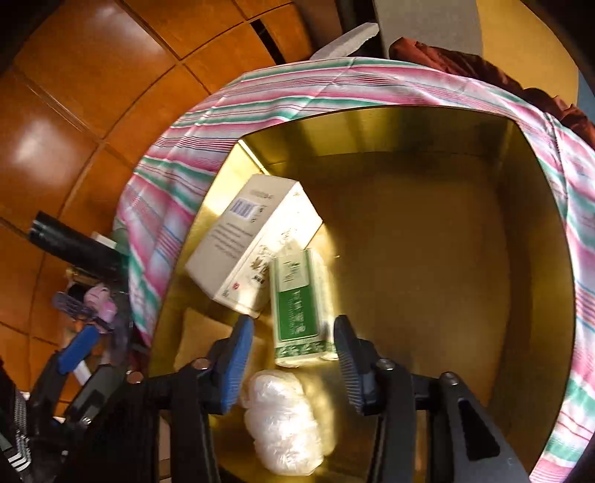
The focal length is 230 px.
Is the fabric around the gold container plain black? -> No, it is striped in pink, green and white.
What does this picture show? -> A robot gripper reaches into a shiny gold-coloured container holding two small boxes and a bundle of clear plastic, with striped pink, green and white fabric around it.
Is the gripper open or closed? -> Open
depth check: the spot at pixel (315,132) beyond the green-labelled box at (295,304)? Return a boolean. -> True
